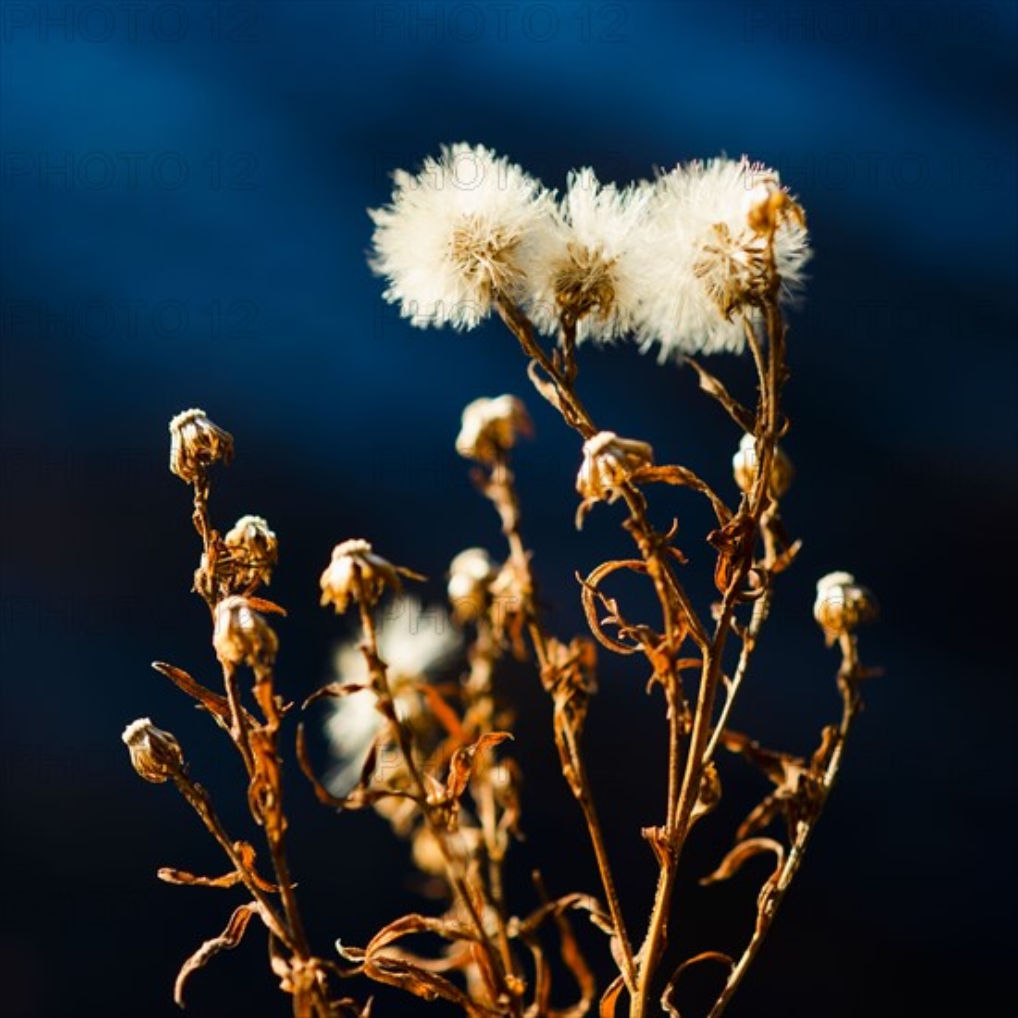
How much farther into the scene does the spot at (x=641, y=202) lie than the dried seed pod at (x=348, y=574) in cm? 3
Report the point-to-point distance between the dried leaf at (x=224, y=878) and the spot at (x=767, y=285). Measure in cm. 9
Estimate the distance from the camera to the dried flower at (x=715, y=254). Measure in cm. 20
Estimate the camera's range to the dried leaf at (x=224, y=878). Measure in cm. 19
